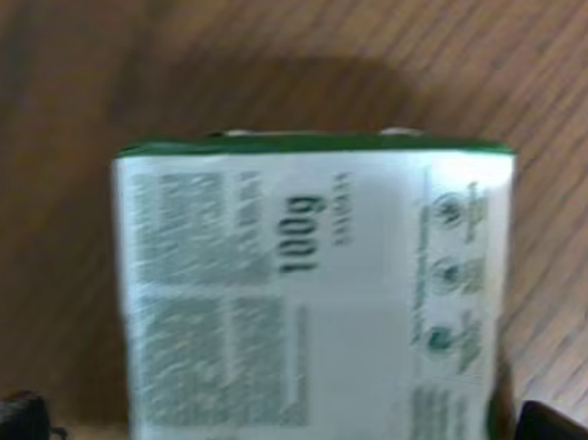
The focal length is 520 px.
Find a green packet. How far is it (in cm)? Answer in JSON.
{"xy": [313, 240], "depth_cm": 6.9}
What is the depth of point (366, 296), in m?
0.069
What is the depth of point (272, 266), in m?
0.070
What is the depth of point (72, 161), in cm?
10.1
